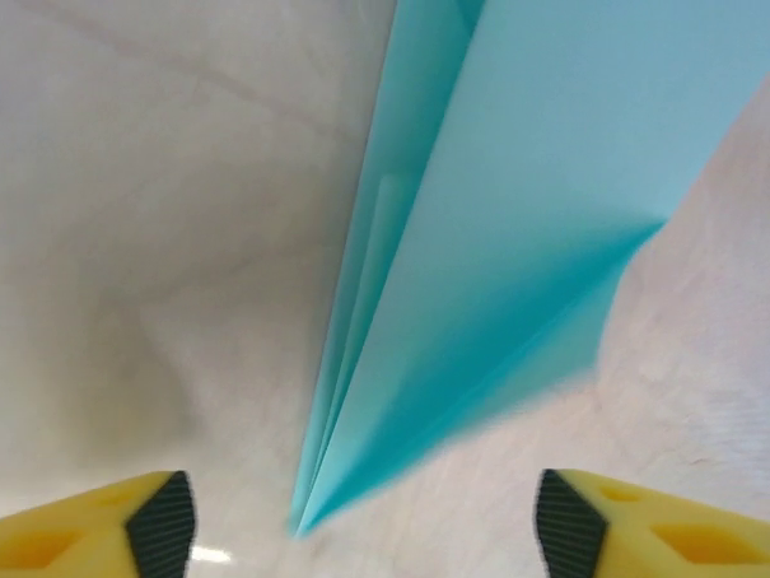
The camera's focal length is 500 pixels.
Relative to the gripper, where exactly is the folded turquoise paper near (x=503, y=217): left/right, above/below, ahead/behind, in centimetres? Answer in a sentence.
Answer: The move is 3.1 centimetres right, 4.2 centimetres up and 4.1 centimetres forward.
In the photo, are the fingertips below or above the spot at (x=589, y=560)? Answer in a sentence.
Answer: The fingertips appear above the spot at (x=589, y=560) in the photo.
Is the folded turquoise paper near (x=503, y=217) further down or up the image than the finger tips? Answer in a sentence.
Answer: The folded turquoise paper near (x=503, y=217) is further up in the image.
